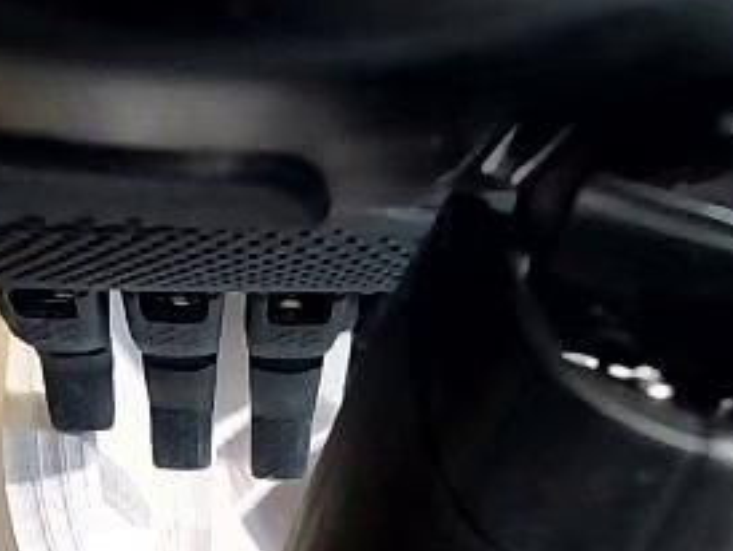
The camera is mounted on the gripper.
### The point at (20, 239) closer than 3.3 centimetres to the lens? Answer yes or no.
no

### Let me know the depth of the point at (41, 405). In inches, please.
Somewhere near 6.2 inches.

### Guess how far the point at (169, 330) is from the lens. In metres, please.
The camera is 0.142 metres from the point at (169, 330).

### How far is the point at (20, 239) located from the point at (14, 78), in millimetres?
About 28 millimetres apart.

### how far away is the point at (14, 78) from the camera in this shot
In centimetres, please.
Approximately 4.9 centimetres.

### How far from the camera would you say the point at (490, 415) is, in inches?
About 1.9 inches from the camera.

